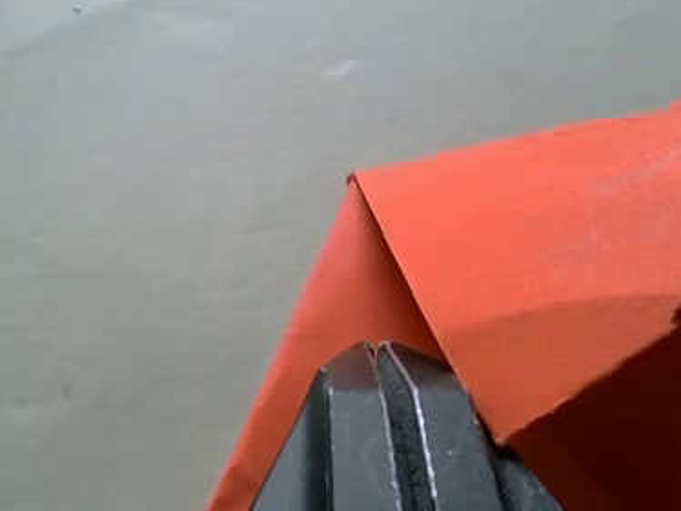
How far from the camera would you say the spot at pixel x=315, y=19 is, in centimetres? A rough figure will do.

17

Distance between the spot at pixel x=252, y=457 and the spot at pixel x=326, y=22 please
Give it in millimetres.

107

